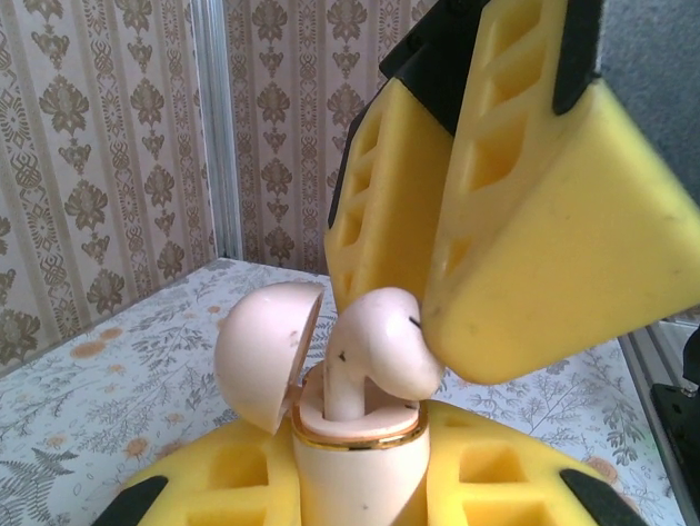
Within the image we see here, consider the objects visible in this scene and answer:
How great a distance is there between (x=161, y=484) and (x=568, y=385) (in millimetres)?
545

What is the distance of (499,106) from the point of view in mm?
63

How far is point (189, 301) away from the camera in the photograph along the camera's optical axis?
0.69 m

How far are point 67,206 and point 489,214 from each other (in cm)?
67.8

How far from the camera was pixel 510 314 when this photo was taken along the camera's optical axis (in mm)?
57

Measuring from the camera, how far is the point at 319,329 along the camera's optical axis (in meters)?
0.62

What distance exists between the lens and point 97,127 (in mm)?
620

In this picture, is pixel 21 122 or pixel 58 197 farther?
pixel 58 197

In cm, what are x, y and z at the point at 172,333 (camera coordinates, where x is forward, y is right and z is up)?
(60.5, -24.8, -9.8)

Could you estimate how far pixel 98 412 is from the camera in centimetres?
45.7

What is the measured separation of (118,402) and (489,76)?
52.2cm

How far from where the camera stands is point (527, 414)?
0.46 metres

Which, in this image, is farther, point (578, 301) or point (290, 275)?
point (290, 275)

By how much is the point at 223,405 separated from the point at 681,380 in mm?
545

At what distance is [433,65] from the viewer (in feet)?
0.34

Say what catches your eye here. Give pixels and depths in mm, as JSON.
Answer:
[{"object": "earbuds", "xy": [378, 348], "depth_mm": 59}, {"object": "charging case", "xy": [349, 459], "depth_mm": 58}]

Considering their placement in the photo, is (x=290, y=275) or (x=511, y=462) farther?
(x=290, y=275)

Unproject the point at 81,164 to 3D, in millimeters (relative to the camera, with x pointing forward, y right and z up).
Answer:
(607, -377, 139)
